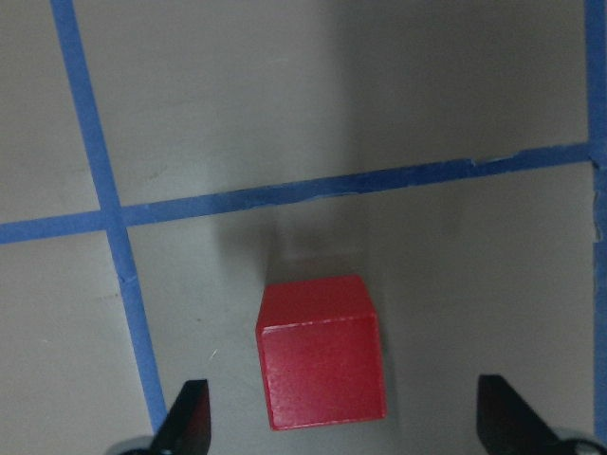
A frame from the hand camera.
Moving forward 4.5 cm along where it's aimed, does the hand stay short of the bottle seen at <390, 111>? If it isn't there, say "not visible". not visible
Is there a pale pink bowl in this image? no
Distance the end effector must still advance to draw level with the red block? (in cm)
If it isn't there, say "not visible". 2 cm
